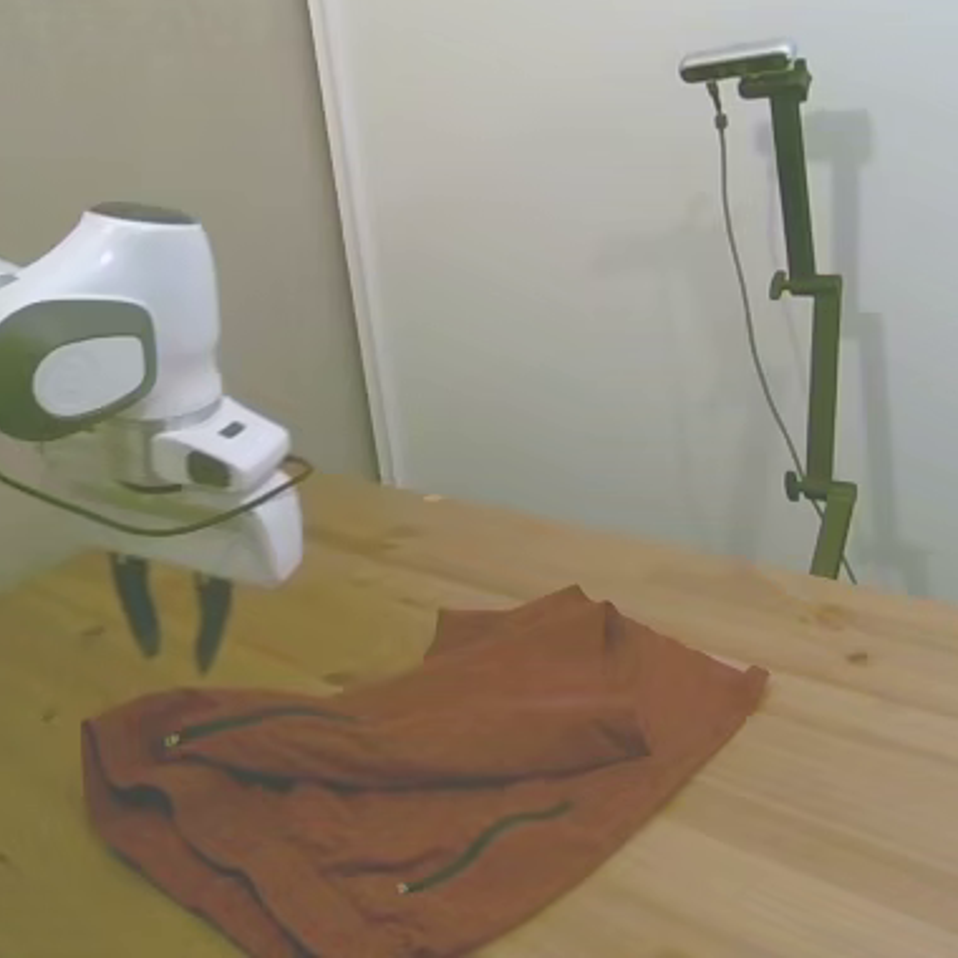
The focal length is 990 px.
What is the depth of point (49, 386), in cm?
54.9
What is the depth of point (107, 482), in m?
0.695
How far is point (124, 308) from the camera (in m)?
0.576
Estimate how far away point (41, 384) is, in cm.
54.6
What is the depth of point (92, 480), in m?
0.700
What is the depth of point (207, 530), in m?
0.672
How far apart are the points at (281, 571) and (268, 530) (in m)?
0.033
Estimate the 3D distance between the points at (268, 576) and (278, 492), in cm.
5.9
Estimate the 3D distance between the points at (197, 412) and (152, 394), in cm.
3.3
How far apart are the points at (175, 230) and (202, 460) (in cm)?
14.6
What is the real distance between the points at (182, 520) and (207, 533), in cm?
2.0
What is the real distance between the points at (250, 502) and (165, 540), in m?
0.091
